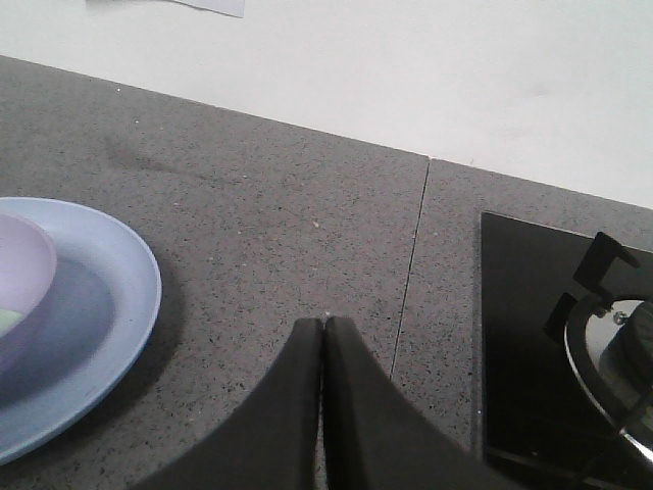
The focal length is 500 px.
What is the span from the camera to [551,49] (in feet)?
1.664

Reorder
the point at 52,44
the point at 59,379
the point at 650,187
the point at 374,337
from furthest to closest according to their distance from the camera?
1. the point at 52,44
2. the point at 650,187
3. the point at 374,337
4. the point at 59,379

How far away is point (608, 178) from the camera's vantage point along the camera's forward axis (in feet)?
1.865

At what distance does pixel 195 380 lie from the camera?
318 millimetres

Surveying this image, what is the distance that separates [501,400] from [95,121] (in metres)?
0.496

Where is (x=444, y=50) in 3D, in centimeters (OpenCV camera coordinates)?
(12.5, -18.8, 53.3)

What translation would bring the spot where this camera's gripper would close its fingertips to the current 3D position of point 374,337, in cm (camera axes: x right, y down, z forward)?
(3.6, 4.9, 24.7)

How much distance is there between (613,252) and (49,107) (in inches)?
23.15

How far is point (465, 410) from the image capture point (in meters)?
0.328

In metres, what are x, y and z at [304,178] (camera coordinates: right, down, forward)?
(-0.022, -0.054, 0.531)

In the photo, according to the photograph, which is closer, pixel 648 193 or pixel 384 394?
pixel 384 394

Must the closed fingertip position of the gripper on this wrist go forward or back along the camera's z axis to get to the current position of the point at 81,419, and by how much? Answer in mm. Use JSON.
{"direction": "forward", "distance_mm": 167}

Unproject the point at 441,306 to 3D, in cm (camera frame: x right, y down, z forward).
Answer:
(9.3, 6.2, 40.3)

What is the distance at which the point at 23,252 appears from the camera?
1.057 ft

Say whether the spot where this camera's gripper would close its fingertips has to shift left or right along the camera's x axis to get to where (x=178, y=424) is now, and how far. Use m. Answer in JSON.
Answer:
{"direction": "left", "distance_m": 0.085}

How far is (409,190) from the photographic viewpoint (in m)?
0.539

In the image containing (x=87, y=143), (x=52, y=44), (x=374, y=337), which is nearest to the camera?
(x=374, y=337)

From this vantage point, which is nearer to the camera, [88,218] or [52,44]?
[88,218]

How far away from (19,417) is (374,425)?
0.884 feet

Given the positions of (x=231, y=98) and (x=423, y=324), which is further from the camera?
(x=231, y=98)

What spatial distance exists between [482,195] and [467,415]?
285 millimetres

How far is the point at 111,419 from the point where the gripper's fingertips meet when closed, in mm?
223

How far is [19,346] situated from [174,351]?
9.1 cm

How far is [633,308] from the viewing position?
0.403 m

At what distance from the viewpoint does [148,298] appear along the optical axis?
335mm

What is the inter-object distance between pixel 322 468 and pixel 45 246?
8.24 inches

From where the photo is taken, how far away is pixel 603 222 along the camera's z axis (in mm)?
537
